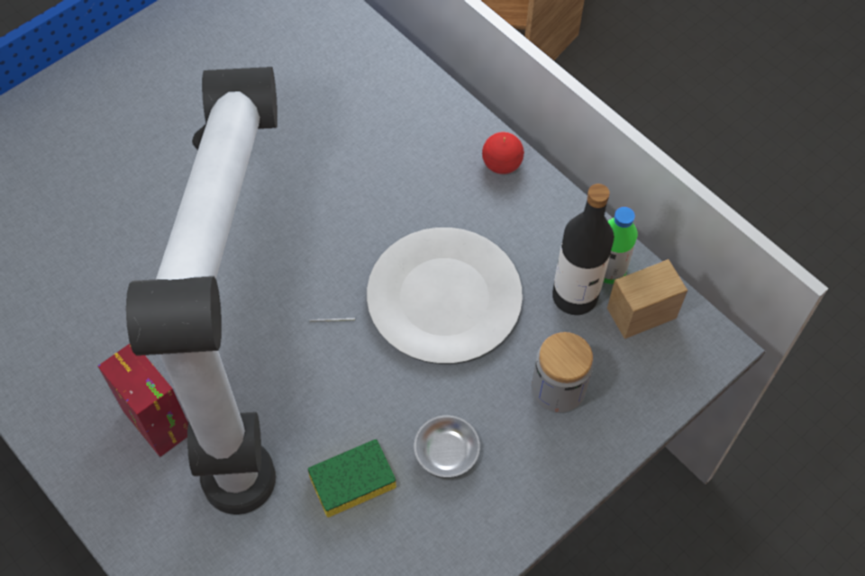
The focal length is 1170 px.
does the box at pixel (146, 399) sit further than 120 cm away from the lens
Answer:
yes
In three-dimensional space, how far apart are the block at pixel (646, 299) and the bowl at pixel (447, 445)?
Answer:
approximately 38 cm
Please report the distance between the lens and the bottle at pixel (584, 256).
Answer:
approximately 175 cm
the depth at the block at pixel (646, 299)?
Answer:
approximately 182 cm
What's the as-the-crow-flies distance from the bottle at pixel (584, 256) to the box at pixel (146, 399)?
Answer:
approximately 67 cm
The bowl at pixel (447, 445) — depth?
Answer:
approximately 179 cm
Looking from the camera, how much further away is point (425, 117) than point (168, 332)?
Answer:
approximately 83 cm
